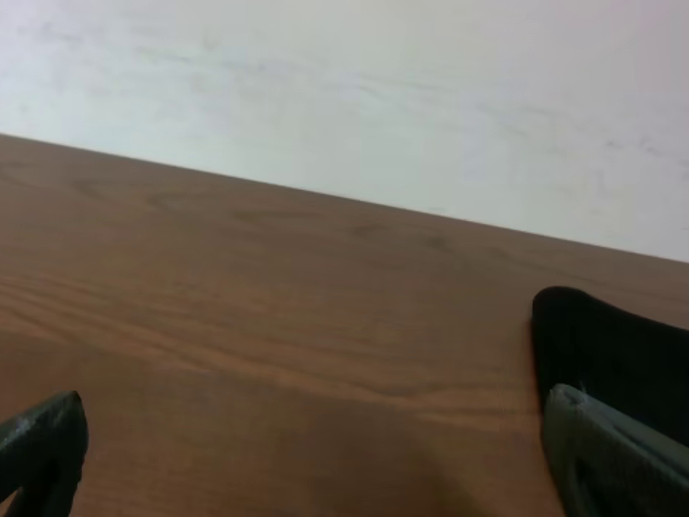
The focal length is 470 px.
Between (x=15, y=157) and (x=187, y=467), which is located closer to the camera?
(x=187, y=467)

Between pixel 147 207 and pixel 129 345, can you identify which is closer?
pixel 129 345

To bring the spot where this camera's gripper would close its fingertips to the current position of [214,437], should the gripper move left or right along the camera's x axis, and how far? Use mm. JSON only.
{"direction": "left", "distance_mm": 71}

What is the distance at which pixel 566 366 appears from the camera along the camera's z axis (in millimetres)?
391

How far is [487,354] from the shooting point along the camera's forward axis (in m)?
0.394

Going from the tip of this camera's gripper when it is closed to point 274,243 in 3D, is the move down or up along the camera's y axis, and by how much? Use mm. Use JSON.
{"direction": "up", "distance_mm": 50}

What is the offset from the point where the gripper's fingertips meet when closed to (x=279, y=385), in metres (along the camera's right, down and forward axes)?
(-0.038, 0.053, 0.224)

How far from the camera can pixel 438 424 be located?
318 millimetres

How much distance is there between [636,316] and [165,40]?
0.595m

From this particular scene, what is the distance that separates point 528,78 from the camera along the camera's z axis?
21.45 inches

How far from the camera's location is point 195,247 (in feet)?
1.465

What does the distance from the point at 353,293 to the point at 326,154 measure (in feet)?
0.777

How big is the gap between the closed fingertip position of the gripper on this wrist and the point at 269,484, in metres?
0.189

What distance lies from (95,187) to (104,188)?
10 mm

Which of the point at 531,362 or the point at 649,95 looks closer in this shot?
the point at 531,362

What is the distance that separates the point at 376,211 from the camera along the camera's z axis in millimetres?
593

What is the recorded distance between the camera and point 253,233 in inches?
19.28

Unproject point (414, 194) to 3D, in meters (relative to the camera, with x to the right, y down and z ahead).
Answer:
(0.089, -0.083, 0.615)

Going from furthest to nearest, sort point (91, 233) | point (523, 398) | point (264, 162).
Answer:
point (264, 162)
point (91, 233)
point (523, 398)

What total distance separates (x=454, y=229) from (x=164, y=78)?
40.8cm

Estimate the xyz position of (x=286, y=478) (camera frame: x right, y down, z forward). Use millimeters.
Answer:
(-33, 125, 262)

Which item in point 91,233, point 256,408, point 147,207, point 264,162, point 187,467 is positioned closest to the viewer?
point 187,467

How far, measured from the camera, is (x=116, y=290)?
0.369 m

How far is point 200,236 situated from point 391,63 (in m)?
0.296

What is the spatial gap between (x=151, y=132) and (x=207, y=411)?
43.9 cm

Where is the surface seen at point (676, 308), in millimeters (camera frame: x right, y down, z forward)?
(355, 53, 524)

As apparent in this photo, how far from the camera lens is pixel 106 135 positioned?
1.976ft
